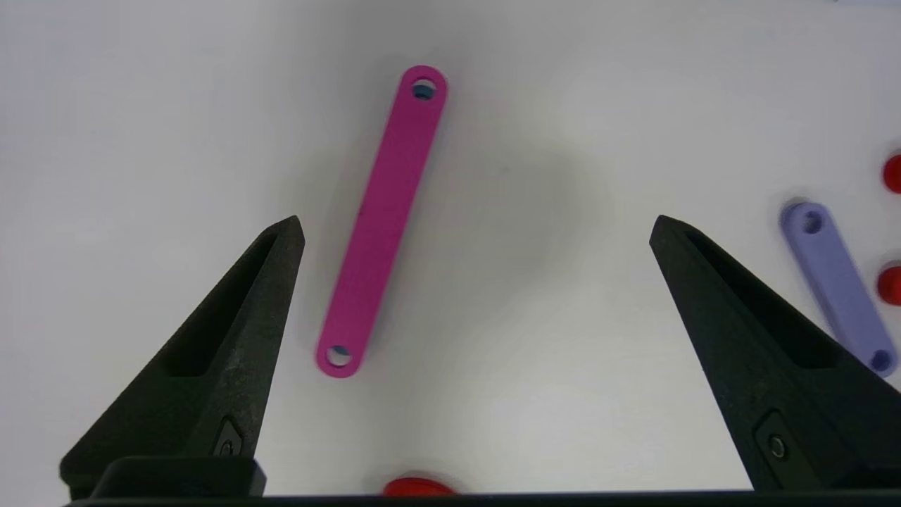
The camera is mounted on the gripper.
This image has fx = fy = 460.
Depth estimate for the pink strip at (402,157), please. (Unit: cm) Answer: 18 cm
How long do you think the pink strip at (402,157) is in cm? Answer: 13 cm
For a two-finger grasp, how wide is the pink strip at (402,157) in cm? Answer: 2 cm
